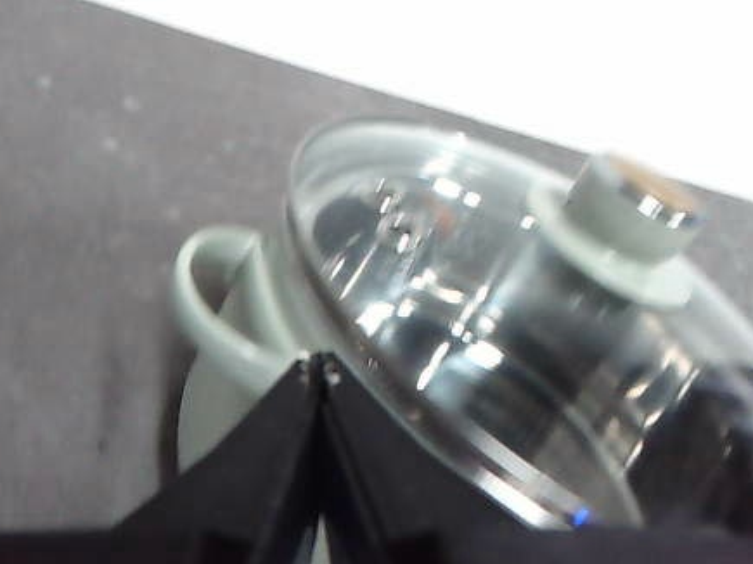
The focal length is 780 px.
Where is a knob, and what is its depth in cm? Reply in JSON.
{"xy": [625, 218], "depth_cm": 27.3}
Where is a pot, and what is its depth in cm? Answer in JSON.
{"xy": [215, 403], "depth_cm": 29.4}
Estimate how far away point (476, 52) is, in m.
0.887
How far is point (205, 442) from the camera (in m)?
0.295
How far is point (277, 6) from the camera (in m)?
0.797
